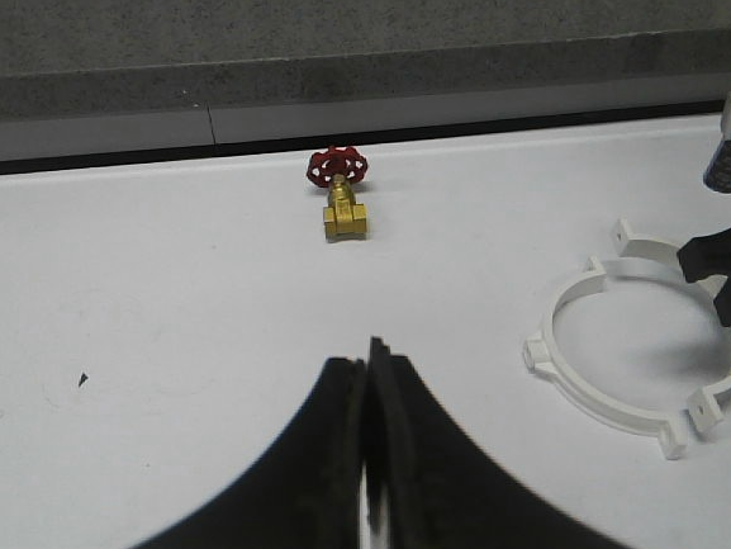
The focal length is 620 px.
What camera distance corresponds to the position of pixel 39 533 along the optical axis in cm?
34.9

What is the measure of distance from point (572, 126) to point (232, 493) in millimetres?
589

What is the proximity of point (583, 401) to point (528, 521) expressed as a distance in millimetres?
353

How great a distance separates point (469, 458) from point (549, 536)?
1.8cm

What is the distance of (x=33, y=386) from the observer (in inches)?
16.16

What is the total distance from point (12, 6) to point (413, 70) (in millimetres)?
369

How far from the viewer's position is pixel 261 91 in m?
0.525

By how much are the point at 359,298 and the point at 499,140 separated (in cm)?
22.9

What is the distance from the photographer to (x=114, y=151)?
562mm

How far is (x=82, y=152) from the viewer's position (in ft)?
1.832

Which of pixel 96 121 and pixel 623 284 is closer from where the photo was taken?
pixel 623 284

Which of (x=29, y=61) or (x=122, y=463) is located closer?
(x=122, y=463)

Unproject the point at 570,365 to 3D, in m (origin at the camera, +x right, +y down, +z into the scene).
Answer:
(0.137, 0.061, 0.419)

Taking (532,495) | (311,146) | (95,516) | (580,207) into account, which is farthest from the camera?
(311,146)

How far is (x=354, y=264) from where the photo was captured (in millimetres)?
482

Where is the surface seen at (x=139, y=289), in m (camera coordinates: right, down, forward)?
(-0.168, 0.011, 0.464)

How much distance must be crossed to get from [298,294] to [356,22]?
0.252 m

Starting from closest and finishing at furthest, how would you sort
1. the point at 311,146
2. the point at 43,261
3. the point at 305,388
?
the point at 305,388 < the point at 43,261 < the point at 311,146

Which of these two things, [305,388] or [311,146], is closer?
[305,388]

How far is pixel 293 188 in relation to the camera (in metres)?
0.542

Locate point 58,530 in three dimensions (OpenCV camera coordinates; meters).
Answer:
(-0.169, 0.141, 0.349)

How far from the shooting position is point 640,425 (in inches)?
14.95

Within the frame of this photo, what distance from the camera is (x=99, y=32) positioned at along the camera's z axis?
52.9cm
